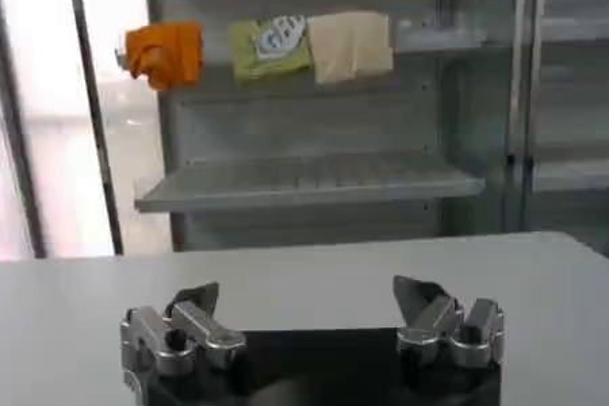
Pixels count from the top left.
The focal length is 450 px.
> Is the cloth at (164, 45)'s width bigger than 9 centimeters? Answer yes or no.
Yes.
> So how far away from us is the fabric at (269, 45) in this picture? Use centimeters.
106.7
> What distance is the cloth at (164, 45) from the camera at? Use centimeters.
106.5
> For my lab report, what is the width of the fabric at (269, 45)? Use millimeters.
181
